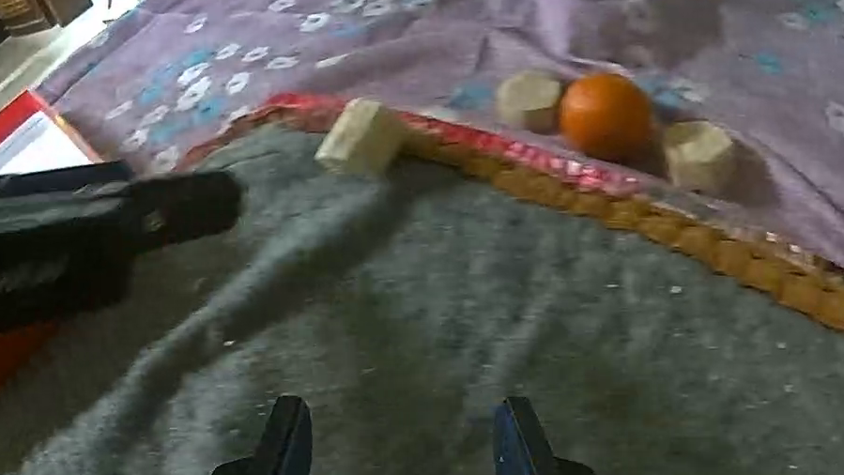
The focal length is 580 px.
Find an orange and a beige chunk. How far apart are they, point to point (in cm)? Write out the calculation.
Orange: pixel (604, 111), depth ≈ 19.4 cm
Beige chunk: pixel (364, 141), depth ≈ 20.9 cm
Offset in the image plane ≈ 8.7 cm
Depth offset = 20.9 - 19.4 = 1.5 cm
Straight-line distance = √(offset in the image plane² + depth offset²) = √(8.7² + 1.5²) = 8.8 cm
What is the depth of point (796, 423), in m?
0.13
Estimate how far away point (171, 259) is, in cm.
23.3
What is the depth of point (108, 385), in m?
0.20
